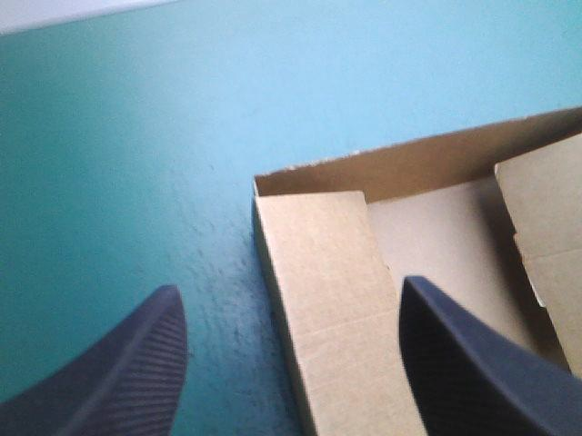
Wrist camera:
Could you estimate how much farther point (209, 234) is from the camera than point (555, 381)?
Close to 331 millimeters.
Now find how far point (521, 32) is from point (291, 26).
~254 millimeters
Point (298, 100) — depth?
Estimated at 448 millimeters.
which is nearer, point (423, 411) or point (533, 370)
Closer: point (533, 370)
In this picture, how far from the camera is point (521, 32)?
The camera is 498 millimeters from point (521, 32).
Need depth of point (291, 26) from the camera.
471 millimeters.
